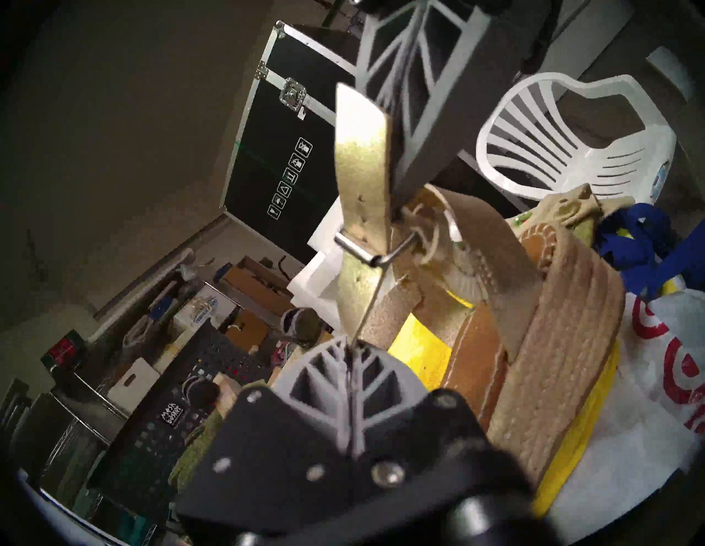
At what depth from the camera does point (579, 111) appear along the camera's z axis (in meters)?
1.65

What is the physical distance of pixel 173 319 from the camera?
1990 mm

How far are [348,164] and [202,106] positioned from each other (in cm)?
349.9

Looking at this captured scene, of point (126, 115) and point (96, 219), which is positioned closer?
point (126, 115)

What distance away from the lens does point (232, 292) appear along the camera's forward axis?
272.9cm

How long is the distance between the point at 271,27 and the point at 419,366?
3700 millimetres

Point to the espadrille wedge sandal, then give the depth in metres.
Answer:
(564, 343), 0.112 metres

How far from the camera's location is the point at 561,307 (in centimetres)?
11.5

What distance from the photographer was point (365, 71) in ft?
0.26

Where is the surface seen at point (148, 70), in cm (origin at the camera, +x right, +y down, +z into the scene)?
(-168.2, -165.8, 176.1)

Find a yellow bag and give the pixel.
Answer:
(419,350)

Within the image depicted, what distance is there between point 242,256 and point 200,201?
3.011 ft

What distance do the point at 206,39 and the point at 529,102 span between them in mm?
2789

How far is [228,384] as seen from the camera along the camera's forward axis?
0.41 meters

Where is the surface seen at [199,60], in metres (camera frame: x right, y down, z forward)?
(-1.459, -2.024, 2.172)

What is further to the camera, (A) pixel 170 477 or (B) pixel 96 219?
(B) pixel 96 219

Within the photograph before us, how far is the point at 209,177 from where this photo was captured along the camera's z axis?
137.60 inches

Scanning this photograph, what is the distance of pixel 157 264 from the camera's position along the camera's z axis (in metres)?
2.43

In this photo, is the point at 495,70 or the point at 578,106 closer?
the point at 495,70

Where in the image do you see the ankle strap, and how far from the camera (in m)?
[362,164], 0.082 m
